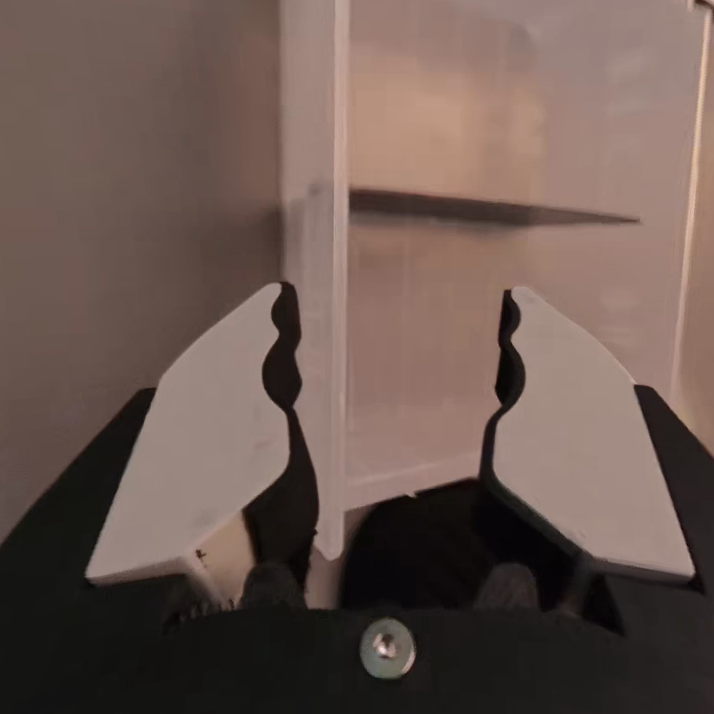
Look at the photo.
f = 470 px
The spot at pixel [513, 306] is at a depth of 111 mm.
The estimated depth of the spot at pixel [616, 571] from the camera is 60 mm.
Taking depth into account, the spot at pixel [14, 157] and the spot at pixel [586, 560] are 239 mm apart.
